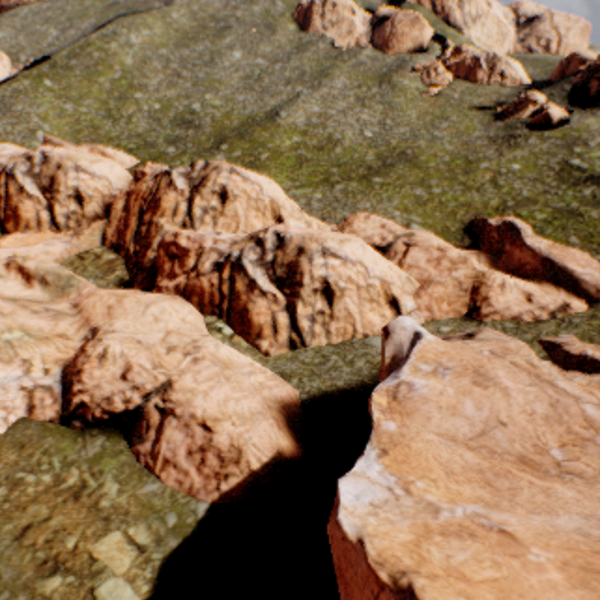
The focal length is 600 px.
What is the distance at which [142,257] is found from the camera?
50613 mm

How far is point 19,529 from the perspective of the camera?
2679cm

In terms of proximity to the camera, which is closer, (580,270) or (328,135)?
(580,270)

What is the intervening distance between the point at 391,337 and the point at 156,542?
14.6 meters

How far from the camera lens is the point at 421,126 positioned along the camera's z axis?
79.4 meters

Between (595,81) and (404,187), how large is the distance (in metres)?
31.1

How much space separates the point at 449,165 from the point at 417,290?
29190 mm

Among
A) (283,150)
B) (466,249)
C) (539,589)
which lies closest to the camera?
(539,589)

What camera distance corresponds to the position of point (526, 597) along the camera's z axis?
1246 cm

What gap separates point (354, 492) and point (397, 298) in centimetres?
2613

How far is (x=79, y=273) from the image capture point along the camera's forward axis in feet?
167

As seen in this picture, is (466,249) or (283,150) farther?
(283,150)

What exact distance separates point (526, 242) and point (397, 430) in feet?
99.3

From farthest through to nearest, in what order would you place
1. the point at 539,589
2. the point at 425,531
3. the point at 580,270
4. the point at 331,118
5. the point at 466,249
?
the point at 331,118 > the point at 466,249 > the point at 580,270 > the point at 425,531 > the point at 539,589

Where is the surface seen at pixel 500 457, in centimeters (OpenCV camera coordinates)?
(728, 572, 2072)

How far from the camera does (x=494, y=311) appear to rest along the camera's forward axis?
40.4 metres

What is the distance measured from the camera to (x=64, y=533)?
26463mm

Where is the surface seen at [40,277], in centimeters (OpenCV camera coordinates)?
(-1945, -138, 4701)

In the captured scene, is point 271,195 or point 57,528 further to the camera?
point 271,195

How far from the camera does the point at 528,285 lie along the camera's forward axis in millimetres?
41550

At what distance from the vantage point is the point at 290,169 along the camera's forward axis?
70018 millimetres

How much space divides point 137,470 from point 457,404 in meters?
16.6

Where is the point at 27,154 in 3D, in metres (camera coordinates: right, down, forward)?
(-25.88, -13.43, 61.39)
